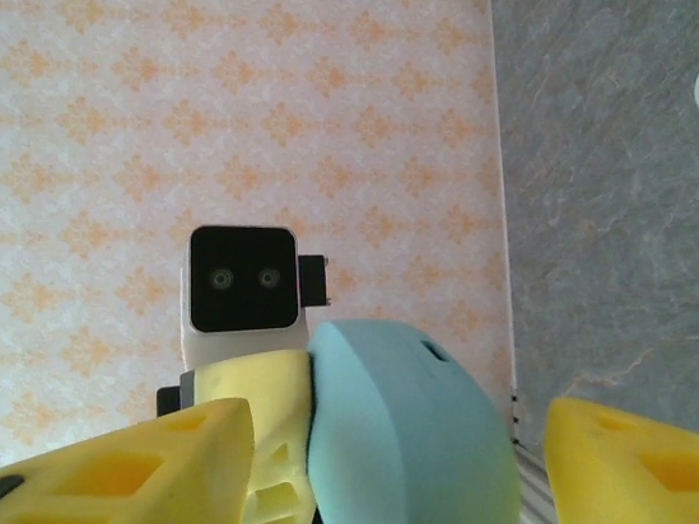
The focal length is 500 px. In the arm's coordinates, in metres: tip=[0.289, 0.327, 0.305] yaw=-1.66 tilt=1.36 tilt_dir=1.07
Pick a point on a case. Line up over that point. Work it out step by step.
Case: at (411, 454)
Spot straight below the gripper: (399, 420)
Error right in the picture ≈ 0.013 m
Error up in the picture ≈ 0.000 m
Picture right, in the arm's axes = (cos(yaw), sin(yaw)) = (cos(-1.66), sin(-1.66)) = (-0.089, -0.996)
Picture up, in the arm's axes = (-sin(yaw), cos(yaw)) = (0.996, -0.089)
Move = error right × picture right + error up × picture up = 0.013 × (-0.089, -0.996) + 0.000 × (0.996, -0.089) = (-0.001, -0.013) m
New position = tip + move = (0.289, 0.327) + (-0.001, -0.013) = (0.288, 0.314) m
Length of the move = √((-0.001)² + (-0.013)²) = 0.013 m
Lined up before moving (within 0.02 m)? 0.013 < 0.02, so yes
